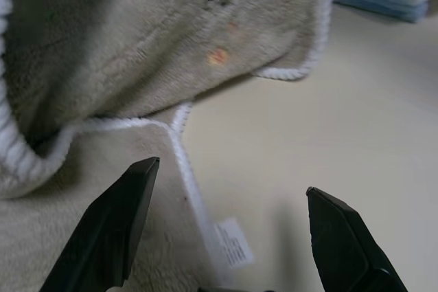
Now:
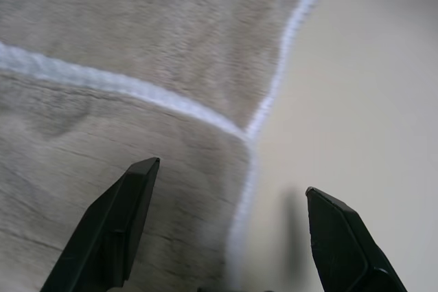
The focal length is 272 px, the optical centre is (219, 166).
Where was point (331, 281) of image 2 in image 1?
on the gripper
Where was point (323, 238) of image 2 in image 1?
on the gripper
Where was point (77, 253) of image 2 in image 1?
on the gripper
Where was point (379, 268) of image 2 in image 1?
on the gripper
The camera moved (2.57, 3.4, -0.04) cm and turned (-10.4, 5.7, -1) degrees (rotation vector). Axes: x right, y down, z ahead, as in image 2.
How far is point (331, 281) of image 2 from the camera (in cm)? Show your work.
Same point in image 1: it moves with the camera, so can't triangulate
Depth by eye: about 9.9 cm
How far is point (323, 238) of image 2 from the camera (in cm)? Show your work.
Same point in image 1: it moves with the camera, so can't triangulate
Depth by eye: about 10.9 cm
